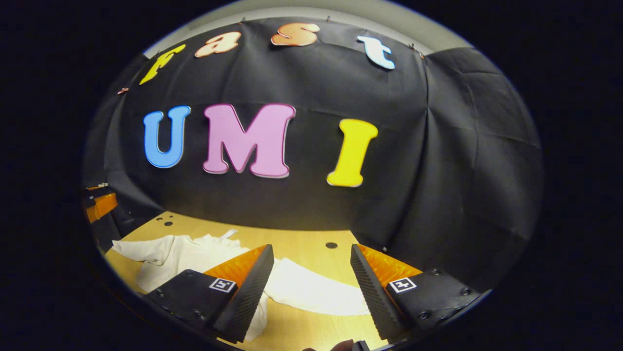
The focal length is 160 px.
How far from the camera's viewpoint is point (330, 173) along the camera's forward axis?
0.63m

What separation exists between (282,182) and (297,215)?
195 millimetres

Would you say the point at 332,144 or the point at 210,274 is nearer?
the point at 210,274

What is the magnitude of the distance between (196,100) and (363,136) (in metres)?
0.73

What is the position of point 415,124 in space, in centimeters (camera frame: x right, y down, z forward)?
(50.0, -30.4, 59.5)

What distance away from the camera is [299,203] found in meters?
0.67

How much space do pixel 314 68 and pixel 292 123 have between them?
10.90 inches

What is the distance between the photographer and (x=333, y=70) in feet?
1.55

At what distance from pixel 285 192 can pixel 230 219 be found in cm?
33.5

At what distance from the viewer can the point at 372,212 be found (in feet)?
2.44

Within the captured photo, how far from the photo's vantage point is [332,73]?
47.8 cm

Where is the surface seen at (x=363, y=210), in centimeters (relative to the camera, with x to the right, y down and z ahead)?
(25.5, 17.4, 73.1)

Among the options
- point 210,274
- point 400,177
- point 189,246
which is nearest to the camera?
point 210,274

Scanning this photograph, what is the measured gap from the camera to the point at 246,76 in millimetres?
439

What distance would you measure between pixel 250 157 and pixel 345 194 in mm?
437

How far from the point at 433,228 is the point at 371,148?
499mm

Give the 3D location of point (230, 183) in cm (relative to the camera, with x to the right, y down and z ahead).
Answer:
(-34.3, 1.8, 59.1)

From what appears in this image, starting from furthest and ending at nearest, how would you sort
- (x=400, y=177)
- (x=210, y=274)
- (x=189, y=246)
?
(x=400, y=177)
(x=189, y=246)
(x=210, y=274)

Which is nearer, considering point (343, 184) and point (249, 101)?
point (249, 101)

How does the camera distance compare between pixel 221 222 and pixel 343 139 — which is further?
pixel 221 222

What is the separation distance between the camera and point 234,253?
1.552 feet

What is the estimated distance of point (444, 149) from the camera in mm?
513

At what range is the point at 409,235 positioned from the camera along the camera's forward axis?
620 millimetres
